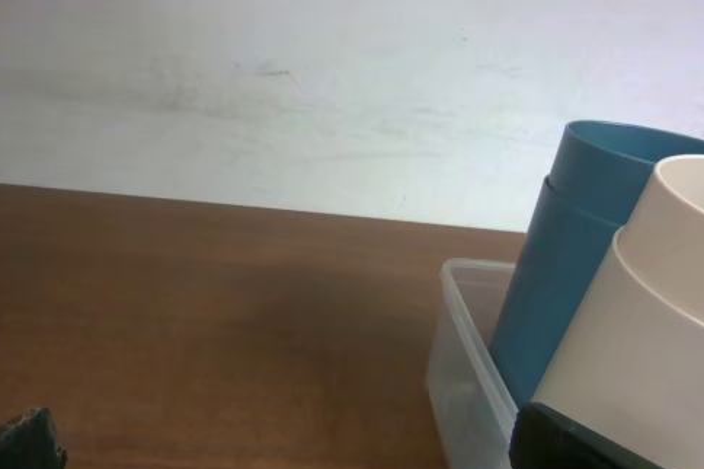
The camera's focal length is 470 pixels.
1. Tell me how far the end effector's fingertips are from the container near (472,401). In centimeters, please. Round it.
About 20cm.
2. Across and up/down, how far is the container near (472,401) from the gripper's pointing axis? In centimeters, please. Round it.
Right: 10cm, then down: 11cm.
